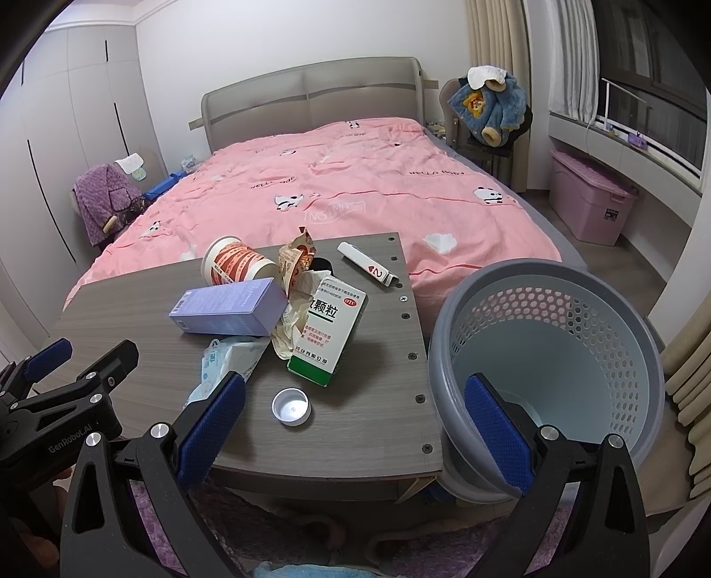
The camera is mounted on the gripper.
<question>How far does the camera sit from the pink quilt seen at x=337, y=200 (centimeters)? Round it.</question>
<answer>Approximately 59 centimeters.</answer>
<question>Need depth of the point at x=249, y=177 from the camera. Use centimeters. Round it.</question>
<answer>Approximately 99 centimeters.</answer>
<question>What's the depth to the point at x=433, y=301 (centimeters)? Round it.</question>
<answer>Approximately 46 centimeters.</answer>
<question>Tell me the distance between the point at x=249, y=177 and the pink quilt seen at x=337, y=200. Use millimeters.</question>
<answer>Approximately 621 millimeters.</answer>
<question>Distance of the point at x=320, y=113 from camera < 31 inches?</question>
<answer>Nope.</answer>
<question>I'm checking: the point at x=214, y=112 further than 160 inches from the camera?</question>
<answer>Nope.</answer>
